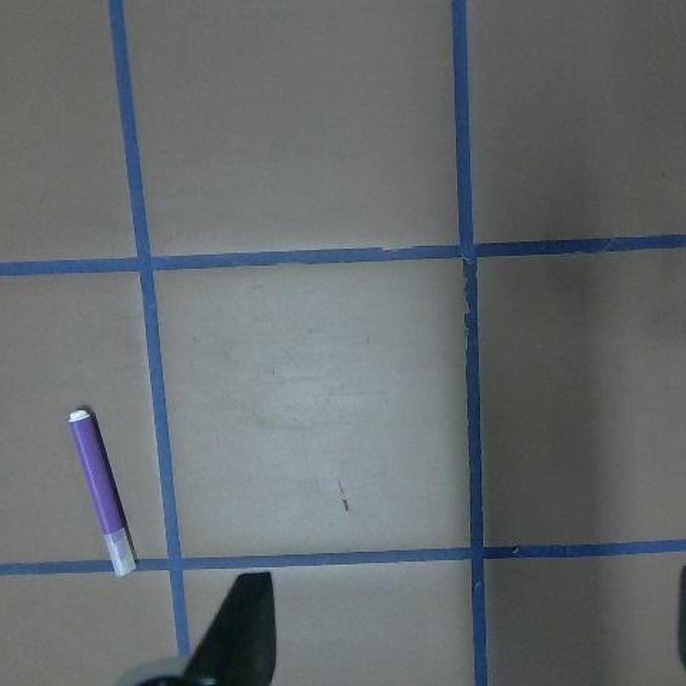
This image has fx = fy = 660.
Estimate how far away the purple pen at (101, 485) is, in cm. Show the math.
True span ≈ 13.4 cm
Edge pixels: (77, 410), (128, 571)
Span in pixels = √((128 − 77)² + (571 − 410)²) = 169 px
Distance from the camera = focal length × true span / span in pixels = 660 × 13.4 / 169 = 52.3 cm
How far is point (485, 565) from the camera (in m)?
0.529
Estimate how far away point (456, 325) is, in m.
0.498
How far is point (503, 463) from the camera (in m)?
0.515
